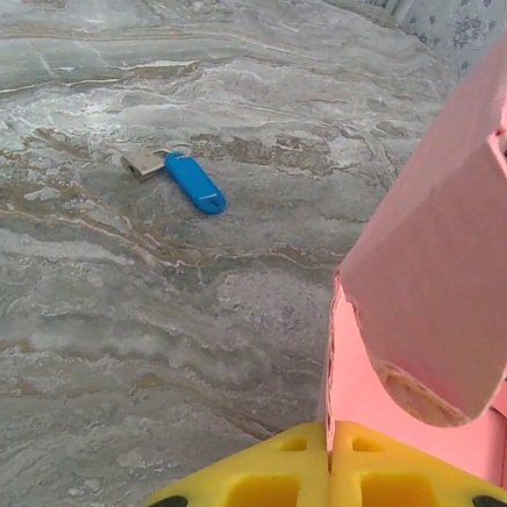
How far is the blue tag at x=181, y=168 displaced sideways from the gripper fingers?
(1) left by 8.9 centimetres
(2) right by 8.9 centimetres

(1) left by 8.9 centimetres

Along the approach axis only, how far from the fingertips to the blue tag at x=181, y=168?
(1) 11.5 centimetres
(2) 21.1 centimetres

(2) 21.1 centimetres

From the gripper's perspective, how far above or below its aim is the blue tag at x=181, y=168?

Up by 1.3 centimetres.

